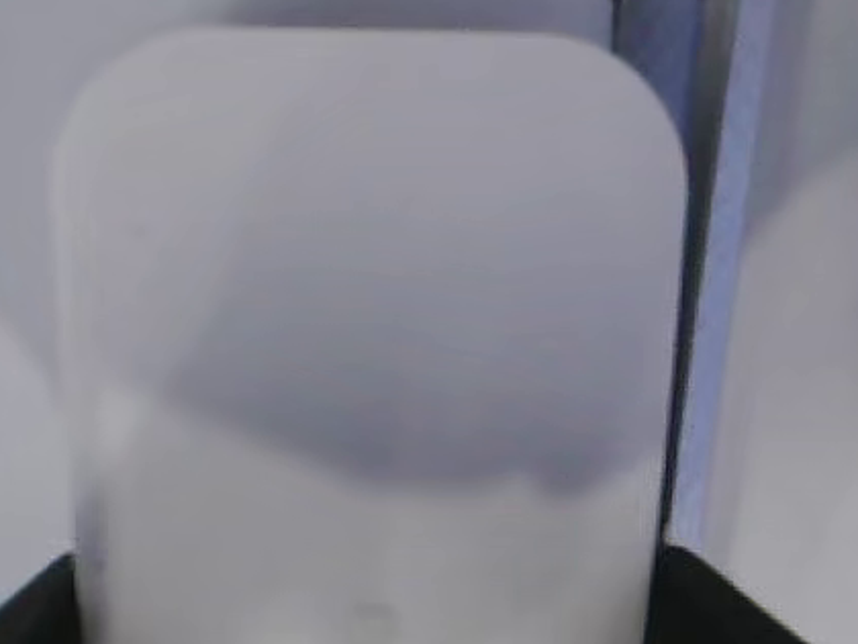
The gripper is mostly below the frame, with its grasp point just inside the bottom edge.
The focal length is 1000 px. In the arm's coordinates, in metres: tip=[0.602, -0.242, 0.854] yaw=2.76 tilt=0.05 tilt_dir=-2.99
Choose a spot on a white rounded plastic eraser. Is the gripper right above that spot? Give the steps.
White rounded plastic eraser: at (370, 481)
Spot straight below the gripper: (368, 612)
Error right in the image ≈ -0.001 m
Error up in the image ≈ 0.027 m
Image right, in the arm's axes = (cos(yaw), sin(yaw)) = (cos(2.76), sin(2.76)) = (-0.928, 0.372)
Image up, in the arm's axes = (-sin(yaw), cos(yaw)) = (-0.372, -0.928)
Move = error right × image right + error up × image up = -0.001 × (-0.928, 0.372) + 0.027 × (-0.372, -0.928) = (-0.009, -0.025) m
Target = tip + move = (0.602, -0.242) + (-0.009, -0.025) = (0.593, -0.267) m
Length of the move = √((-0.009)² + (-0.025)²) = 0.027 m
Lined up (within 0.02 m)? 0.027 ≥ 0.02, so no
